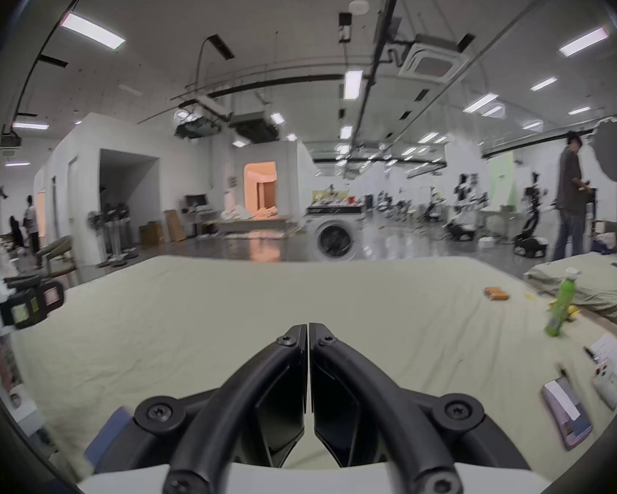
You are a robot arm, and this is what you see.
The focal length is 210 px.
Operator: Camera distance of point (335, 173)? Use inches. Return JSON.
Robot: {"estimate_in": 312.8}
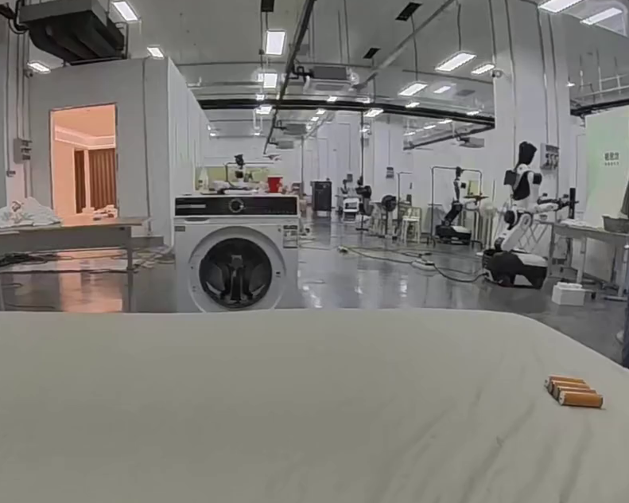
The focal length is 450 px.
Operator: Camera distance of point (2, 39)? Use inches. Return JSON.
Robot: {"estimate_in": 208.8}
